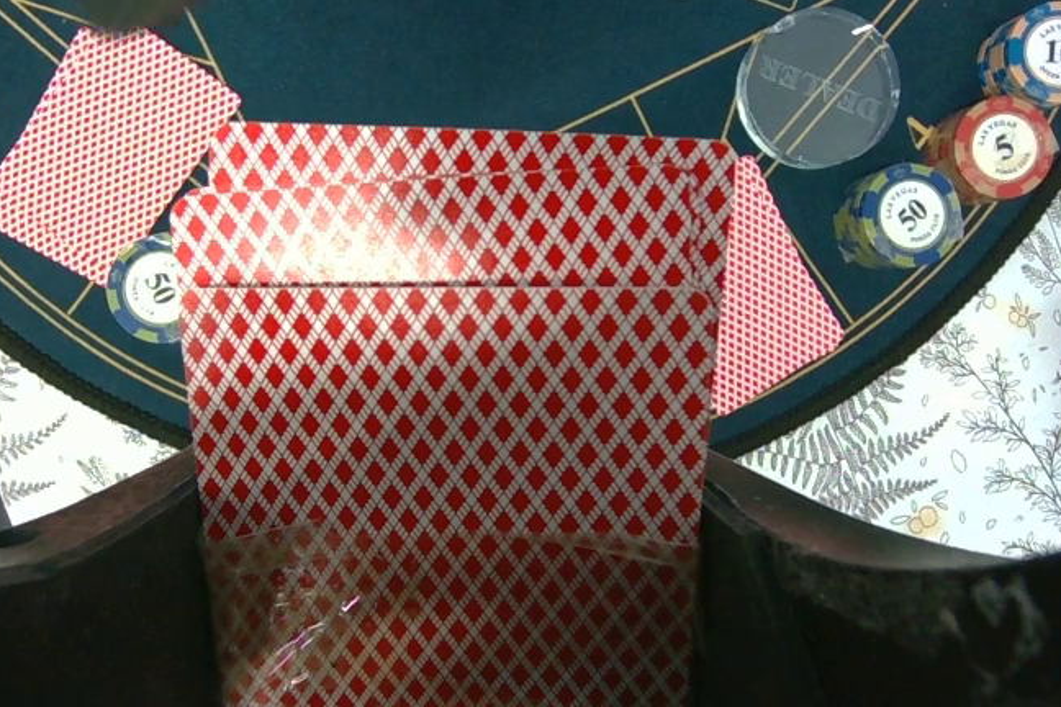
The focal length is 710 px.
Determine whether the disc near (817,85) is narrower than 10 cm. Yes.
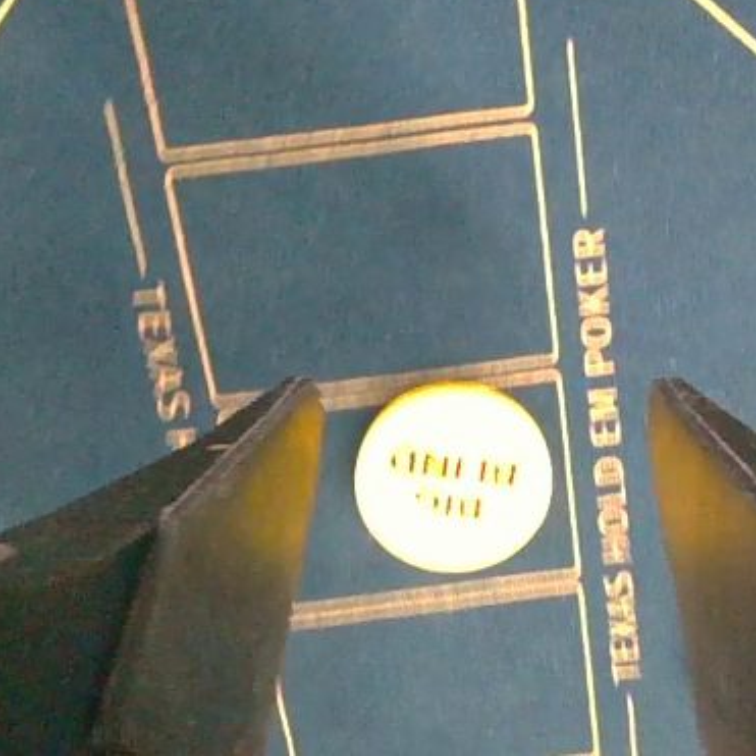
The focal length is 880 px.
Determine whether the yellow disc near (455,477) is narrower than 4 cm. No.
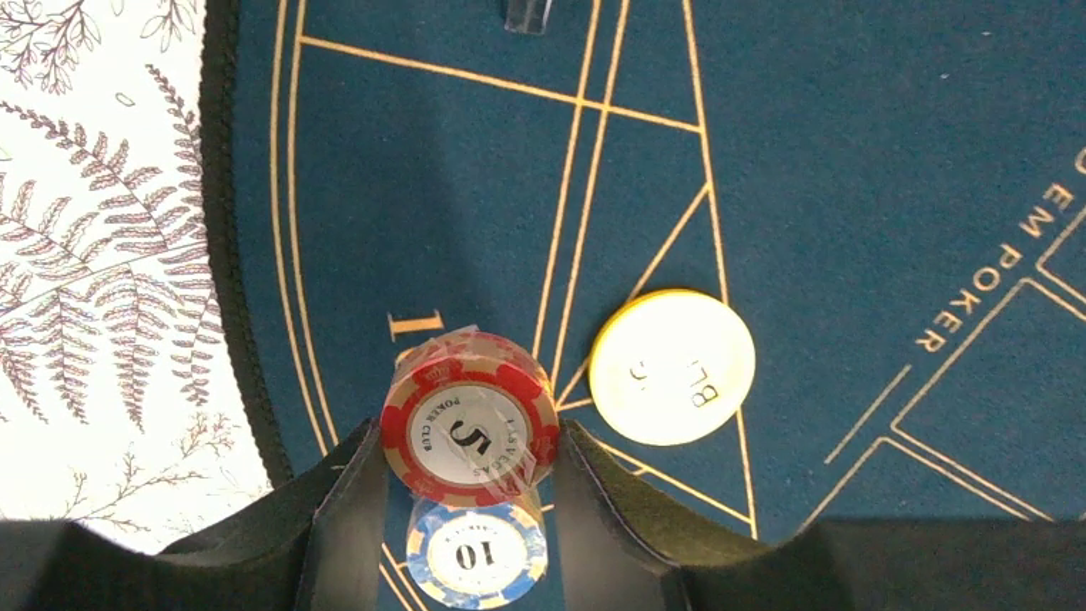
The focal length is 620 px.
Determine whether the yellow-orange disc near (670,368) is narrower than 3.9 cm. No.
